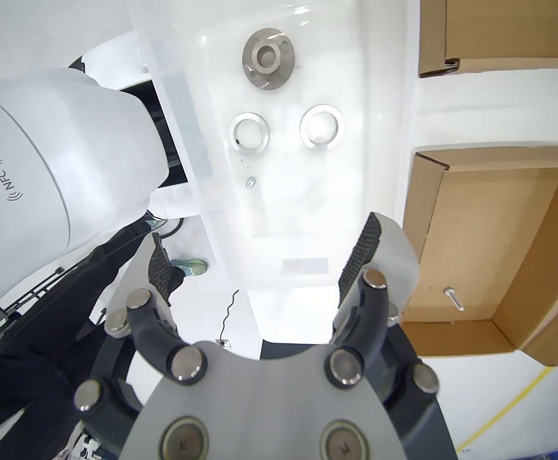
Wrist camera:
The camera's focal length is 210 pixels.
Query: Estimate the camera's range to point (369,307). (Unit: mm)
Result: Approximately 72 mm
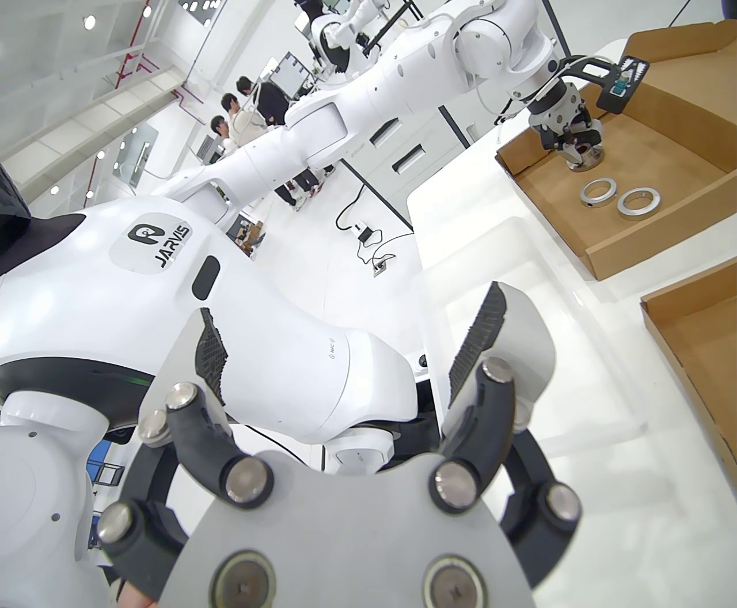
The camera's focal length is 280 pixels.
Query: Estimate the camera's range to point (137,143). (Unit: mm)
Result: Approximately 5037 mm
